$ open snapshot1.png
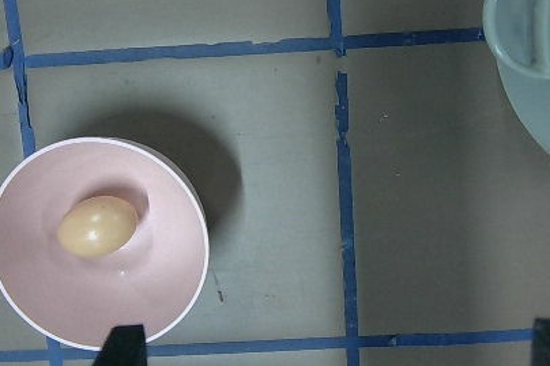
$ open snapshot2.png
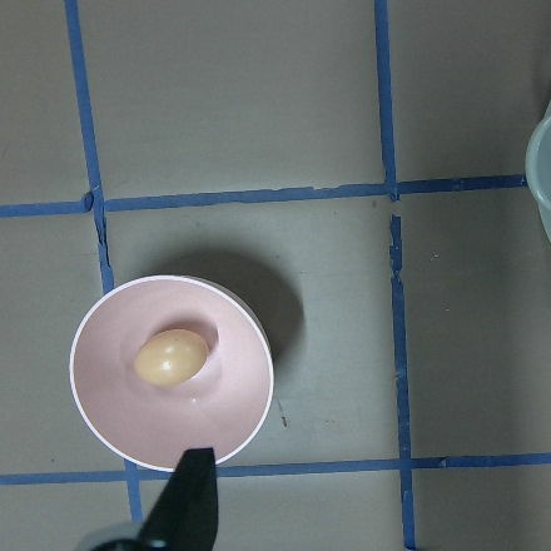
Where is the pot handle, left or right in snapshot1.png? right
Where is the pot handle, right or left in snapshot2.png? right
